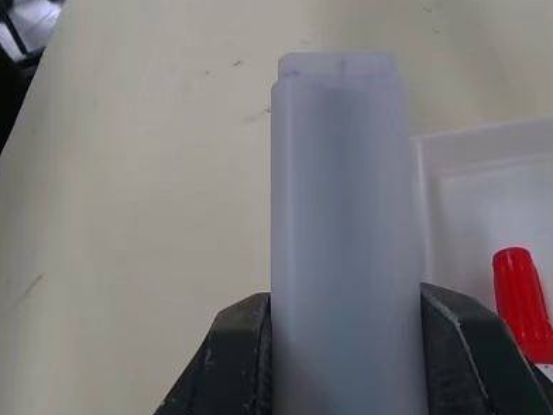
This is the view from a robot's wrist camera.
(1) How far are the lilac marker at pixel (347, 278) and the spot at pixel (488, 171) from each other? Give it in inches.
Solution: 3.9
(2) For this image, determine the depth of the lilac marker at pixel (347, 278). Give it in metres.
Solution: 0.088
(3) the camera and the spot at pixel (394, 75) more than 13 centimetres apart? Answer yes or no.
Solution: No.
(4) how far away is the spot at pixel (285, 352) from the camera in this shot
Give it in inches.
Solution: 3.3
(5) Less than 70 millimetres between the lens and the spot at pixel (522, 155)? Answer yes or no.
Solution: No.
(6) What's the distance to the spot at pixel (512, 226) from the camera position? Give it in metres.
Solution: 0.155
